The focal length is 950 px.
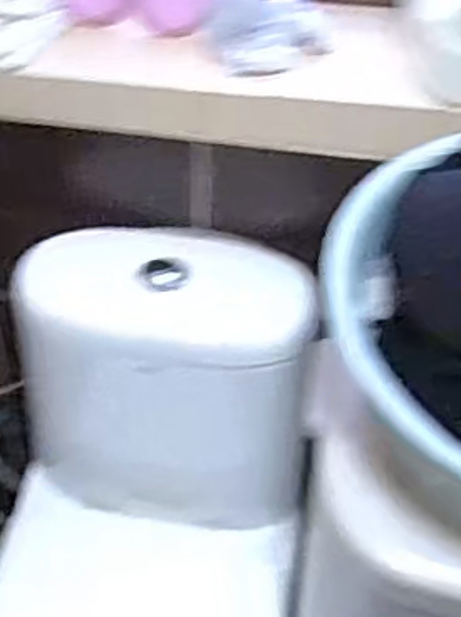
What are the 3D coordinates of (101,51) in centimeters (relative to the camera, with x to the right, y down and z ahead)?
(-14.5, -28.9, 103.5)

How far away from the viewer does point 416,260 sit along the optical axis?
766 mm

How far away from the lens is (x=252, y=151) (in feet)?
3.464

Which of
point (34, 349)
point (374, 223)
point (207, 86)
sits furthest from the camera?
point (34, 349)

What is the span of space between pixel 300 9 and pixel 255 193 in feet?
0.698

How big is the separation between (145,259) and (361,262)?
36.3 cm

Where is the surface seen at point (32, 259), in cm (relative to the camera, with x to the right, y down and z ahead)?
(-22.6, -5.6, 107.3)

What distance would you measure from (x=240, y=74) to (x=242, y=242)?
194 mm

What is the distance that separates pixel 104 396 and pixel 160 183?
26.3 centimetres

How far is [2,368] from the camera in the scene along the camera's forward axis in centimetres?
138.0

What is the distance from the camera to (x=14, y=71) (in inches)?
39.45

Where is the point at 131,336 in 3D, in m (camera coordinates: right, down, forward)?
(-0.114, 0.031, 1.099)

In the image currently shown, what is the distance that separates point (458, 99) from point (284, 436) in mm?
434

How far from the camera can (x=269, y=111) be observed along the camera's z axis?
1.029m

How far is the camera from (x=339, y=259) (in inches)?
30.72

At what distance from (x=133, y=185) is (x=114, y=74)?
0.457ft

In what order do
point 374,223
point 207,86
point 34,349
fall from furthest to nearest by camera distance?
point 34,349, point 207,86, point 374,223

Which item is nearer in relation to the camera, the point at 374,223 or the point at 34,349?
the point at 374,223

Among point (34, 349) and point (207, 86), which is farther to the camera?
point (34, 349)

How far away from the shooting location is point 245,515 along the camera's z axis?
4.051 feet

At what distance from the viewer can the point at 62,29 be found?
103.4 cm

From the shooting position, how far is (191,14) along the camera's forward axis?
1.028 m
